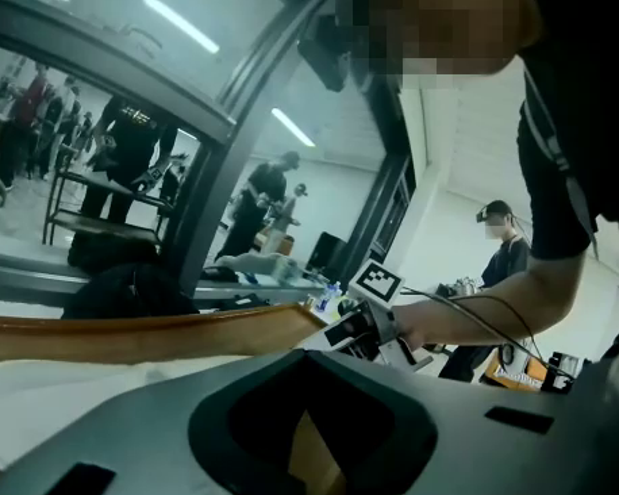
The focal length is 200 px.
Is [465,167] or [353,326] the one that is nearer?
[353,326]

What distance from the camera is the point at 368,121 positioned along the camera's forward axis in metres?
1.68

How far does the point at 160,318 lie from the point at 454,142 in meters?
3.56

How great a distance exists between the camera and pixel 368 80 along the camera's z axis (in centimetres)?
136.8

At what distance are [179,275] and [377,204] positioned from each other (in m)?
1.96

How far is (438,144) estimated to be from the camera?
7.483ft

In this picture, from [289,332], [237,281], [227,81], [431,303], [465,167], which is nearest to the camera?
[431,303]

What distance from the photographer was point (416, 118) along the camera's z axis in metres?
1.72

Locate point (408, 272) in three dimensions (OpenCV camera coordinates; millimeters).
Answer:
(1689, 417, 3279)

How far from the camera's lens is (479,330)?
23.2cm

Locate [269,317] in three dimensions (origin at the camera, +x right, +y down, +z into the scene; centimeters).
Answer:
(-8.3, 14.7, 41.0)

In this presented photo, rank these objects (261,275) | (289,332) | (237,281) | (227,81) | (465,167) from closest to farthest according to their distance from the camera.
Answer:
(289,332), (227,81), (237,281), (261,275), (465,167)

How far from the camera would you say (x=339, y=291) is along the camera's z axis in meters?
1.42

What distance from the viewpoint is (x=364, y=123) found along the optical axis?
1670mm

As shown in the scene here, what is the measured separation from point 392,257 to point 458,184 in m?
2.08

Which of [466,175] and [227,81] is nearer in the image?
[227,81]

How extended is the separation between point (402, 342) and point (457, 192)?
4.07 metres

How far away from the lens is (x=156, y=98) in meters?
0.37

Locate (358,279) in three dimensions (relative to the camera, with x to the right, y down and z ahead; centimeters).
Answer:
(6.9, 4.4, 28.0)

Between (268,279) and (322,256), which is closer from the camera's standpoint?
(268,279)

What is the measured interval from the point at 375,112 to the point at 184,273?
1.98 m

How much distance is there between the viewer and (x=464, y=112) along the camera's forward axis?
186.1 centimetres

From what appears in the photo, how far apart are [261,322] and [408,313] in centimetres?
26.4
